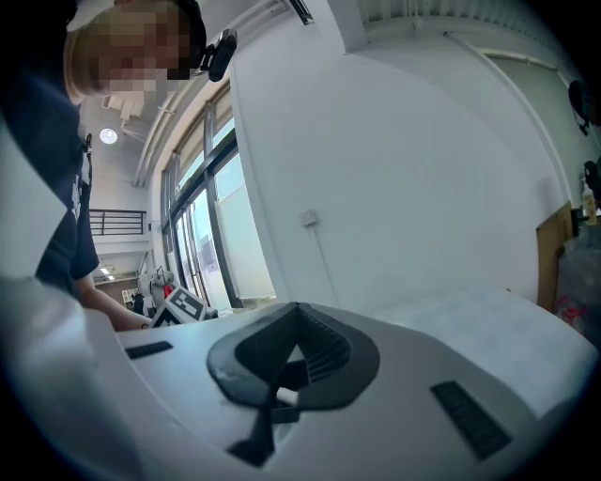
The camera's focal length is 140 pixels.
From this vantage point, how far off is the spot at pixel (220, 276)? Tell me briefly.
The spot at pixel (220, 276) sits 1662 mm from the camera.
What's the distance between the spot at pixel (361, 221) and the spot at pixel (220, 276)? Answer in a sentence.
From the spot at pixel (361, 221) to the spot at pixel (220, 276) it is 1775 mm.
Tell me how far into the scene the spot at pixel (348, 126) sits, measured from the camera. Answer in a sentence.
The range from the camera to the spot at pixel (348, 126) is 661 mm.
How far off is the spot at pixel (384, 119) from the spot at pixel (333, 153)? Answer in a sentence.
The spot at pixel (384, 119) lies at a distance from the spot at pixel (333, 153) of about 352 mm.
I'm wondering how far the spot at pixel (348, 126) is from the spot at pixel (229, 211). Answer in a sentence.
In the real scene, the spot at pixel (229, 211) and the spot at pixel (348, 126) are separated by 1469 mm, point to point.
